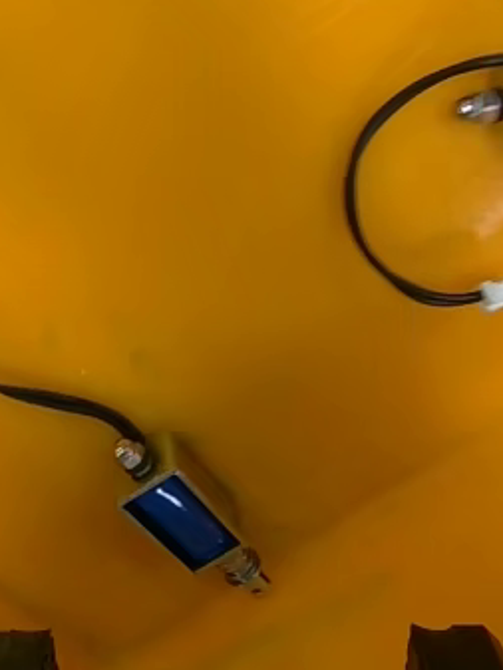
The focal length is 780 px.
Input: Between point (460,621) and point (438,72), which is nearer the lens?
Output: point (438,72)
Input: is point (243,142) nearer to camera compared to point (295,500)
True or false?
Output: true
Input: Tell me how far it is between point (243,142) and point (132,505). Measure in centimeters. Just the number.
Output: 7.7
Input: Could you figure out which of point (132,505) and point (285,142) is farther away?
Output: point (132,505)
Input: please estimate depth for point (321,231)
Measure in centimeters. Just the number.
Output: 15.1
